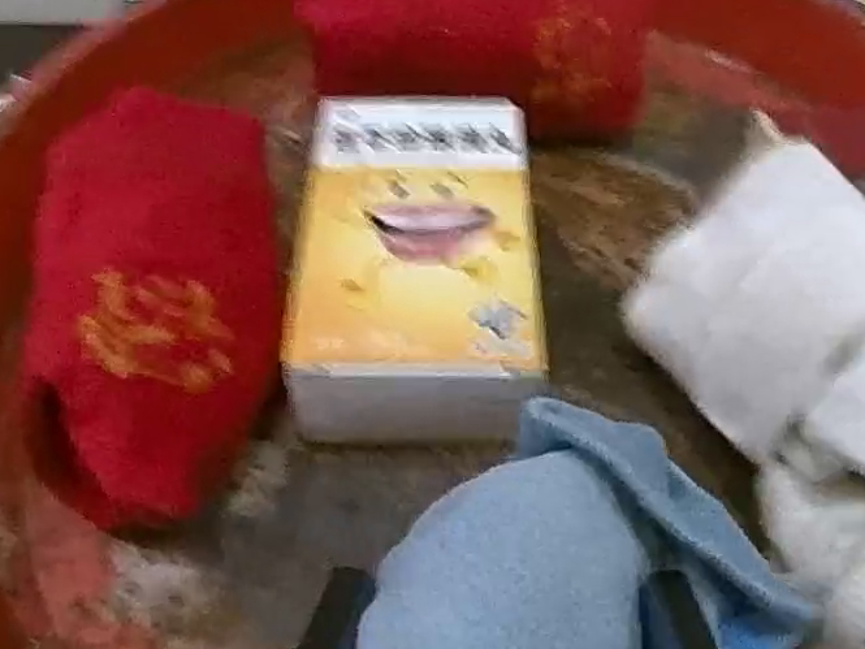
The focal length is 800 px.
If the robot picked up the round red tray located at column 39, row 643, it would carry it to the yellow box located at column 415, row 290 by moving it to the right in the frame.
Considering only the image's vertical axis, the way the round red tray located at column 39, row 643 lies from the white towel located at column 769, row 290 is down.
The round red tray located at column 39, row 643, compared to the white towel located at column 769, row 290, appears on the left side in the image.
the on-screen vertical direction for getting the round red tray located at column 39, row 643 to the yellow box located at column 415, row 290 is up
